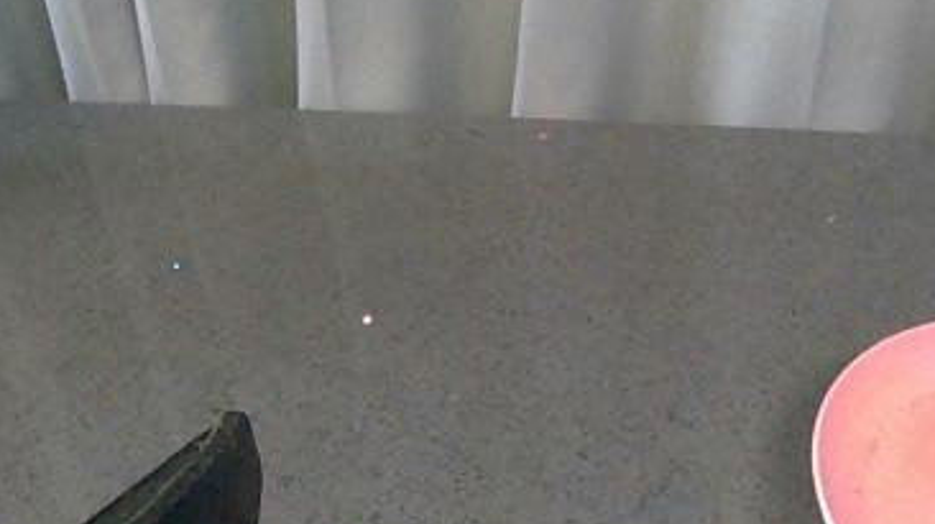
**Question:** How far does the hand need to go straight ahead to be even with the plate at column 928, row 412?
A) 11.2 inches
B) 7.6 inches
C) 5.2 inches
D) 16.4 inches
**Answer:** A

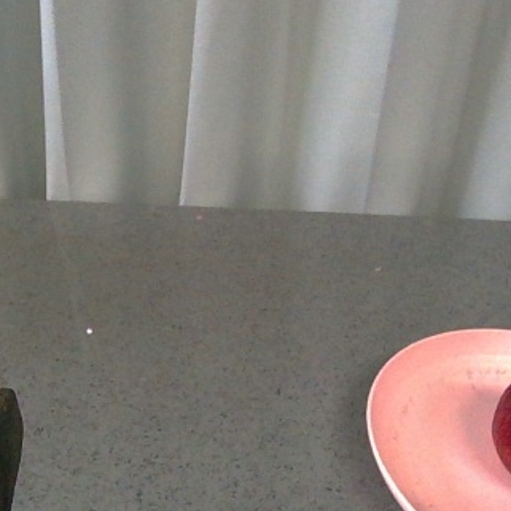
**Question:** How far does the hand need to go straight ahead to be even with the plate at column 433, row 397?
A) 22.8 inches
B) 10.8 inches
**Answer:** B

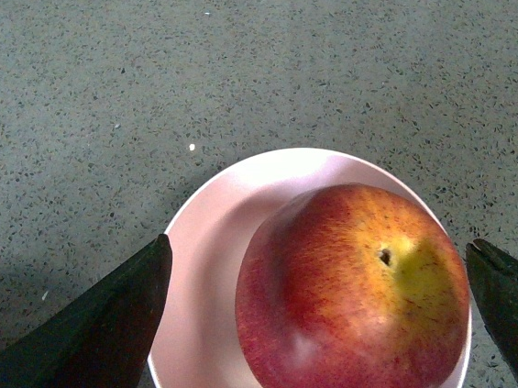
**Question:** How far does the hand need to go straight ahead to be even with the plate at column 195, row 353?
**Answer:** 0.5 inches

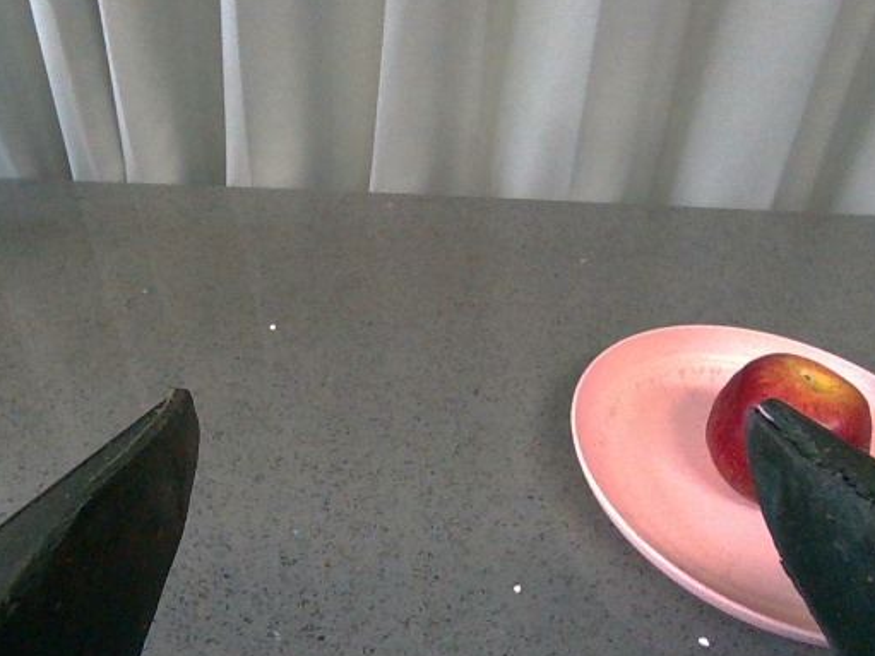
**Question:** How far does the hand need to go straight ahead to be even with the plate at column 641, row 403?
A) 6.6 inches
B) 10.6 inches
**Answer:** B

